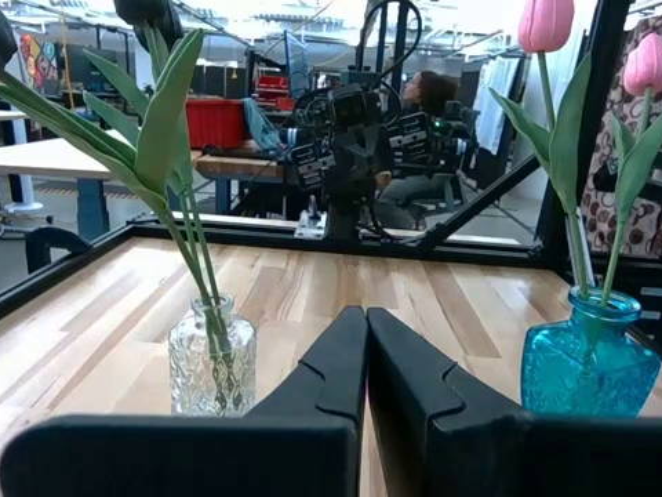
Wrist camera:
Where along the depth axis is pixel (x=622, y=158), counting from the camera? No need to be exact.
approximately 35 centimeters
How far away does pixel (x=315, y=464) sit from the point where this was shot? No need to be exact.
approximately 3 centimeters
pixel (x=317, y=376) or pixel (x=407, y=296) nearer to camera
pixel (x=317, y=376)
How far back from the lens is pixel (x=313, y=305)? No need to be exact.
approximately 57 centimeters
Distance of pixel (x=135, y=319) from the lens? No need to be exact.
approximately 50 centimeters
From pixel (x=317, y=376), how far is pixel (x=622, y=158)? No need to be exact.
approximately 37 centimeters
